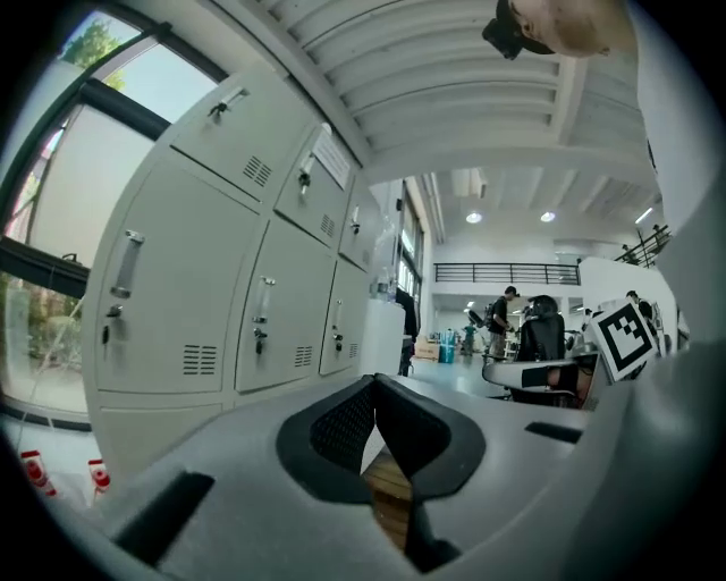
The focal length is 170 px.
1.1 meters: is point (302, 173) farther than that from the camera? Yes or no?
No.

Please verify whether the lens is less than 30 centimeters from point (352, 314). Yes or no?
No.

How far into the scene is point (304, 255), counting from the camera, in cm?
49.6 centimeters.

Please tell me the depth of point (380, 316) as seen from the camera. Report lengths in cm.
88.5 centimeters.

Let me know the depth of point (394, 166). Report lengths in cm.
150.5 centimeters.

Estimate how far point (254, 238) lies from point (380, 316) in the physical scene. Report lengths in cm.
67.7 centimeters.

